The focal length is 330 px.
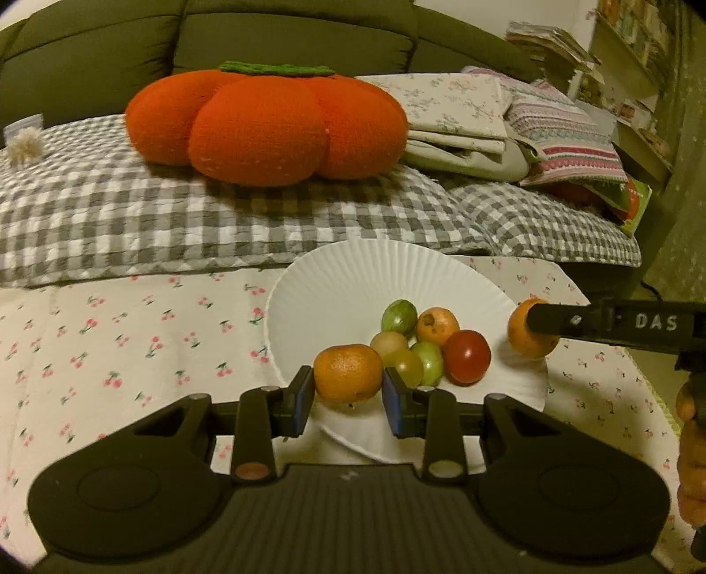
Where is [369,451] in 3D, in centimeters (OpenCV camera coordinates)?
(1.0, 7.5, 14.8)

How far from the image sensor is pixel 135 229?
24.5 centimetres

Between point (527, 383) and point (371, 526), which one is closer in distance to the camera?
point (371, 526)

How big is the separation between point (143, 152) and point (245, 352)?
22.6cm

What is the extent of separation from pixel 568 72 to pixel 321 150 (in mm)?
1179

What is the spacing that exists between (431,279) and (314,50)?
0.642m

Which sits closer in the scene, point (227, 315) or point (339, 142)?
point (227, 315)

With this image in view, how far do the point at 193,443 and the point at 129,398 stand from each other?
0.152 metres

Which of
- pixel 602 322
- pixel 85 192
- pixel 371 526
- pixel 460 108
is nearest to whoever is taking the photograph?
pixel 371 526

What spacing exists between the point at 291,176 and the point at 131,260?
16.4cm

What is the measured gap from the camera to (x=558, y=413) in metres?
0.226

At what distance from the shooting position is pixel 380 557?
0.039 meters

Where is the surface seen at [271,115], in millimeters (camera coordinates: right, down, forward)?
(-67, -156, 245)

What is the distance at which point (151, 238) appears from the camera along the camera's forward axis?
0.818 ft

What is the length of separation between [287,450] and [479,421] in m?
0.126

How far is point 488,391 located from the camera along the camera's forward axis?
213 millimetres

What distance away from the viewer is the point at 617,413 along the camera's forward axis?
0.230m

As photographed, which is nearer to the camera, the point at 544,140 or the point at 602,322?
the point at 602,322

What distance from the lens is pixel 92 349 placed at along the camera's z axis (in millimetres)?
190

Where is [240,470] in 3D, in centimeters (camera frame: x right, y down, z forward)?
(-2.3, 3.7, 6.0)

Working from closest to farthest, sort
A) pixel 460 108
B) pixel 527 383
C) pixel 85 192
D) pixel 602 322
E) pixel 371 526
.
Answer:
pixel 371 526 < pixel 602 322 < pixel 527 383 < pixel 85 192 < pixel 460 108

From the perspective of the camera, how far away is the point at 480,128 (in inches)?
17.94

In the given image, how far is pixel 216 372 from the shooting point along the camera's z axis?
205 millimetres
